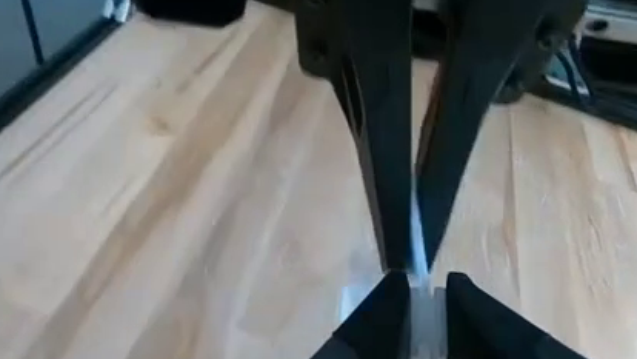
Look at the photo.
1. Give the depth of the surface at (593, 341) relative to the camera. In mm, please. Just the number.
310
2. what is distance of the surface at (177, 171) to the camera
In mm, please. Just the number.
350
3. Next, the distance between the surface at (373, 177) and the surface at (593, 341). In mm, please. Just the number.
285
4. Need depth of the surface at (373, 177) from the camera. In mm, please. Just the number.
111
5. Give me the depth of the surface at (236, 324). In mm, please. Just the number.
279
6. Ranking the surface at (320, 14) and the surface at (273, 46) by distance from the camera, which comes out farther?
surface at (273, 46)
